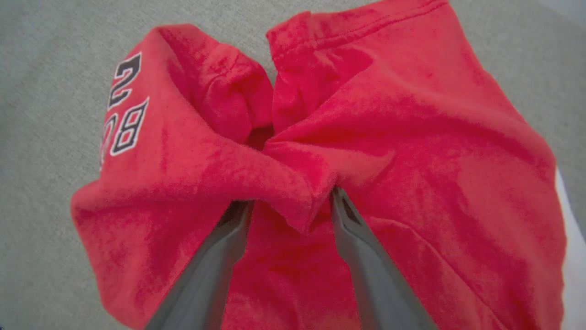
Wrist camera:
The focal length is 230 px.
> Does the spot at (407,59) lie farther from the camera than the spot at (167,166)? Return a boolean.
true
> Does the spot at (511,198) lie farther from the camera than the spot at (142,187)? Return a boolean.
true
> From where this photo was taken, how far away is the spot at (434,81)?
138 mm, roughly.
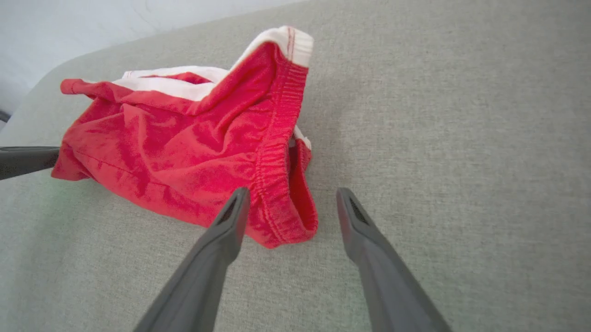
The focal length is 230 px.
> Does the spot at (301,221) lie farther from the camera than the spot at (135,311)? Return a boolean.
false
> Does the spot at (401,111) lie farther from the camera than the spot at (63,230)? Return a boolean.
false
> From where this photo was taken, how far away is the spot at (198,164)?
155 mm, roughly.
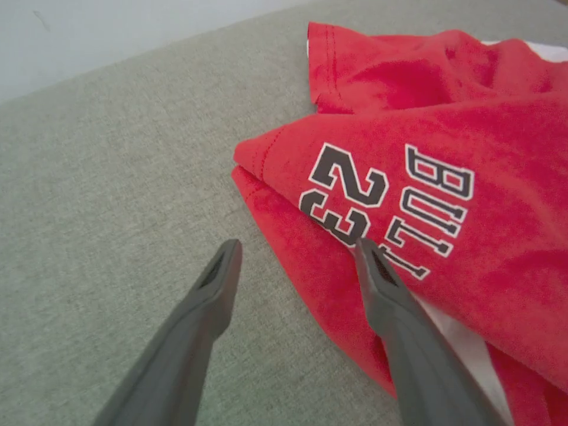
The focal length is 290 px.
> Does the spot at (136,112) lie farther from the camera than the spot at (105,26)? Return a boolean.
false
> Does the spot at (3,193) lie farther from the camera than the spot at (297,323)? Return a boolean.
true
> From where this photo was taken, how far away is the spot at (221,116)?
201 mm, roughly.
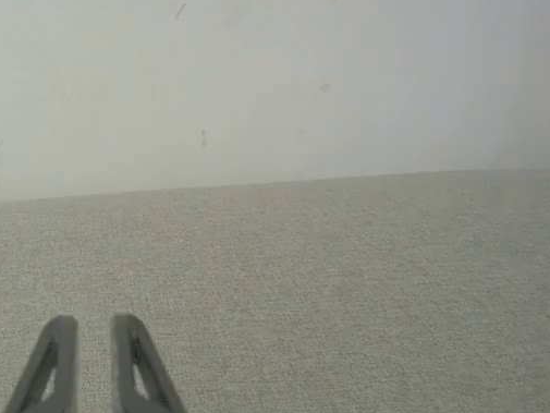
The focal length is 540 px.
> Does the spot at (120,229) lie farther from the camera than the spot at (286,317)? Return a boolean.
true
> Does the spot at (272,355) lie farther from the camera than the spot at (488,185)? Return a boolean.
false
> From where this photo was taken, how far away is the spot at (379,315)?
301 mm, roughly.
